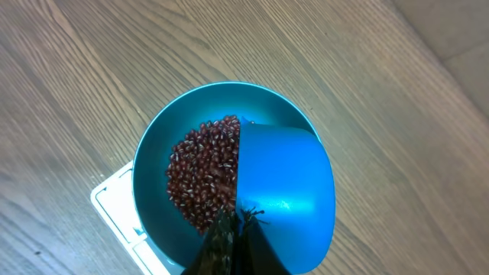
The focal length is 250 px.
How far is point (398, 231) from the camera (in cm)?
32.7
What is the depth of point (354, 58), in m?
0.345
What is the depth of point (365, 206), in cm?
32.6
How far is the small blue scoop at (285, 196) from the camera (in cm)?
11.6
